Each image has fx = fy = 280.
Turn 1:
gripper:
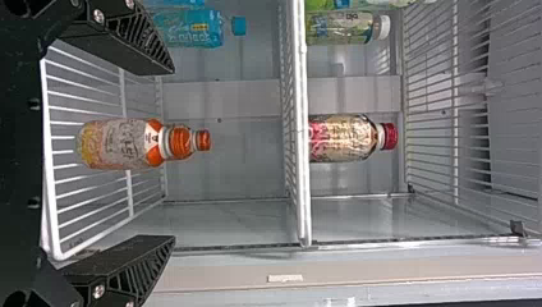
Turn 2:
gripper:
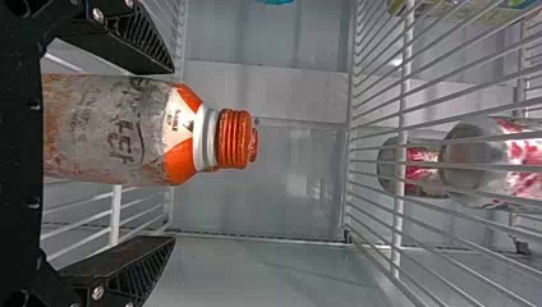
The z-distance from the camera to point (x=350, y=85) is 18 inches.
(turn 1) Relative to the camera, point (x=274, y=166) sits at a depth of 26 inches.
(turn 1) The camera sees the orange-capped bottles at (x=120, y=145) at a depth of 13 inches.
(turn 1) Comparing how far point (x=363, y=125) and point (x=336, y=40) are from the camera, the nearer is point (x=363, y=125).
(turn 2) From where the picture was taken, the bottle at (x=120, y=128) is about 6 inches away.
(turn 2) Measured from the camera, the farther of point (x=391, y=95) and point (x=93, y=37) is point (x=391, y=95).
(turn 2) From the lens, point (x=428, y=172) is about 11 inches away.
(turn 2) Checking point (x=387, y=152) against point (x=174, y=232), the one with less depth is point (x=387, y=152).
